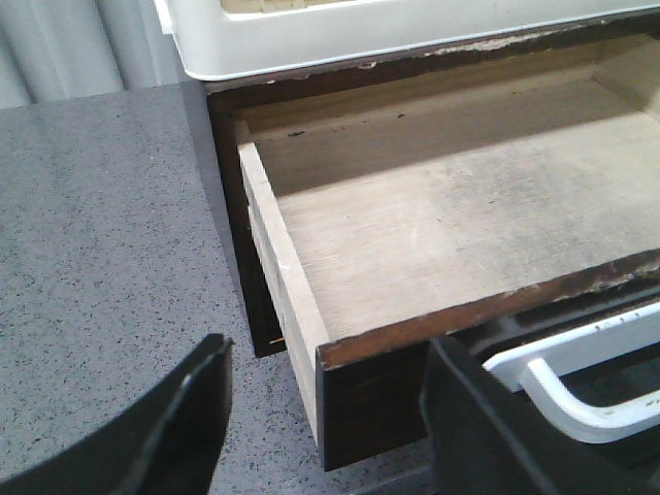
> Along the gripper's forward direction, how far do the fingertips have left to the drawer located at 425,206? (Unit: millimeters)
Close to 206 mm.
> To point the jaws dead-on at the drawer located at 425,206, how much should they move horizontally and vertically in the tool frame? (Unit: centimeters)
Go 6.3 cm right and 2.8 cm down.
